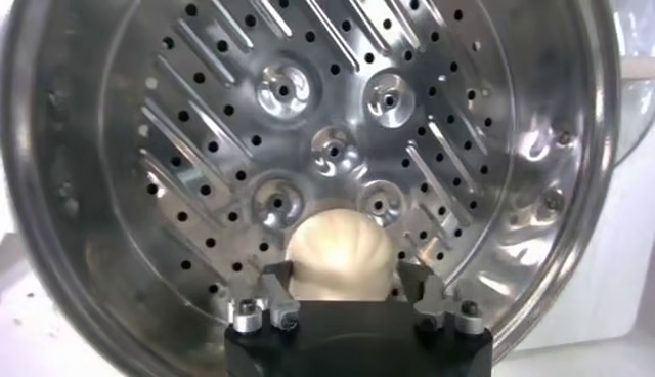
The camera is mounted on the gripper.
**Question:** Please determine how far apart the perforated floor located at (x=334, y=111) and the spot at (x=218, y=198) are. Answer in a sentence.
**Answer:** The distance is about 0.095 m.

**Question:** Where along the depth axis is the perforated floor located at (x=334, y=111), counting from the camera? Tell me briefly.
**Answer:** 0.225 m, roughly.

**Question:** What's the difference between how far the spot at (x=401, y=19) is and how far the spot at (x=321, y=331) is from the camera? Tell me briefly.
**Answer:** 0.075 m more distance.

**Question:** Give me the range from the camera to the spot at (x=218, y=198). Answer in a sentence.
**Answer:** The spot at (x=218, y=198) sits about 0.215 m away.

**Question:** Give me the range from the camera to the spot at (x=164, y=31). Answer in a sentence.
**Answer:** It's 0.190 m away.

**Question:** What's the range from the camera to the spot at (x=311, y=90)? Tell me briefly.
**Answer:** 0.219 m or so.

